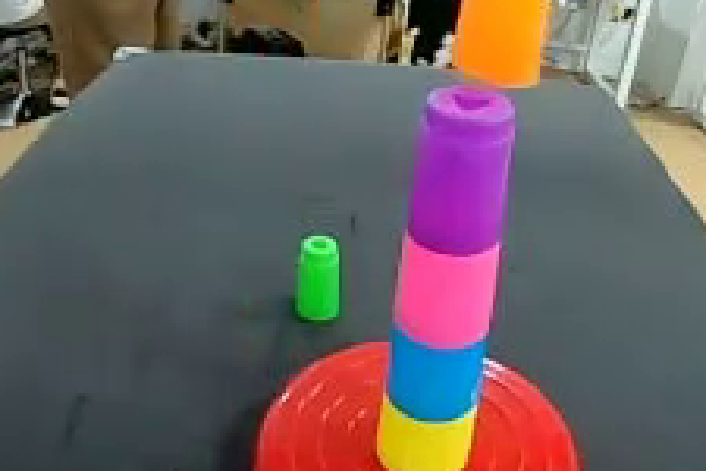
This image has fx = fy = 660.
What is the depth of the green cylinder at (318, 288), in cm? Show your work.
True size ≈ 5.8 cm
Opposite edges: (318, 233), (318, 321)
Size in the image = 321 - 233 = 88 px
Distance from the camera = focal length · true size / size in the image = 660 · 5.8 / 88 = 43.5 cm
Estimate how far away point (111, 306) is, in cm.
42.1
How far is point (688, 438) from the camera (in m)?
0.386
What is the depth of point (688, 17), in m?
2.791
